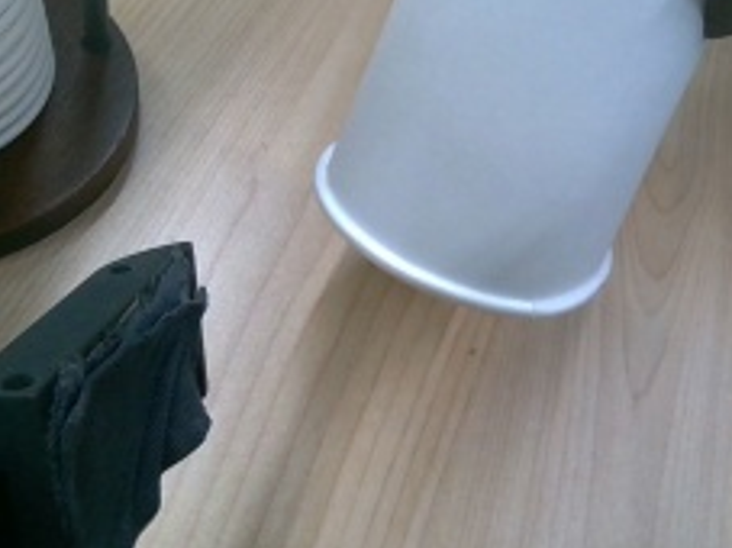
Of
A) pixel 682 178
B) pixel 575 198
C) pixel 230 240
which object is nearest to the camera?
pixel 575 198

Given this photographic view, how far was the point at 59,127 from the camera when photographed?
19.3 cm

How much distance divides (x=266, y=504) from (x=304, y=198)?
0.090 m

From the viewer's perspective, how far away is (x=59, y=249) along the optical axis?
18.7 centimetres

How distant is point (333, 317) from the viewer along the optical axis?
0.194m

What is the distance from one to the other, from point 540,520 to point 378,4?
0.625ft

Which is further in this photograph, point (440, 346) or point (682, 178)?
point (682, 178)

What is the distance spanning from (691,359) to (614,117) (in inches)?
4.74

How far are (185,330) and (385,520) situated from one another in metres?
0.103

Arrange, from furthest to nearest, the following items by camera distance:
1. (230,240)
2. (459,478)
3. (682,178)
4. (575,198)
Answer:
(682,178) > (230,240) > (459,478) > (575,198)

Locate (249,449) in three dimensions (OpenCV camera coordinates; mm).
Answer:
(-28, 42, 172)

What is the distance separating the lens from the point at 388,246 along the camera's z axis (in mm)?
143

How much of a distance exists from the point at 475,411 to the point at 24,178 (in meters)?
0.131

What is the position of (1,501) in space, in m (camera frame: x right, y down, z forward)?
(-0.032, 0.020, 0.064)

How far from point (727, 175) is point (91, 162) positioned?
0.730 feet

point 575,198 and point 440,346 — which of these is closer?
point 575,198

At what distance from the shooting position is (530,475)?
183mm

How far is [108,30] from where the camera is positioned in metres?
0.206

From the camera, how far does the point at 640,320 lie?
8.49 inches

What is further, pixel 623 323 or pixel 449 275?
pixel 623 323

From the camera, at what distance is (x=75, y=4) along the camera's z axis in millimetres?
216

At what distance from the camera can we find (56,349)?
0.069 metres

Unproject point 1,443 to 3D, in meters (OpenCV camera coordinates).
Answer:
(-0.032, 0.015, 0.064)
